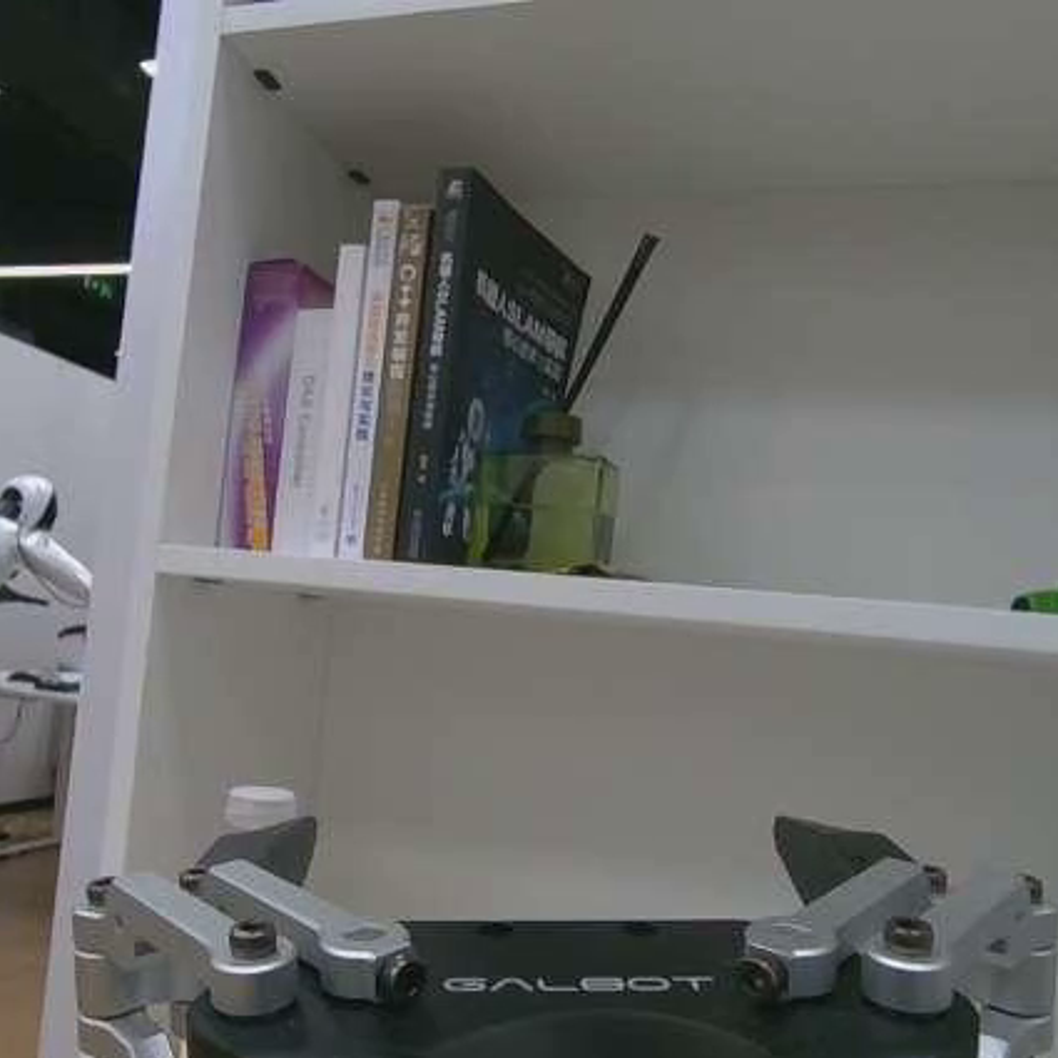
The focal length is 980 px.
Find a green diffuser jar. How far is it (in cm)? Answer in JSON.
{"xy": [551, 496], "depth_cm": 64.9}
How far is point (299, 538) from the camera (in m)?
0.643
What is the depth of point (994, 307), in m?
0.690
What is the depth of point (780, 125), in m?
0.652
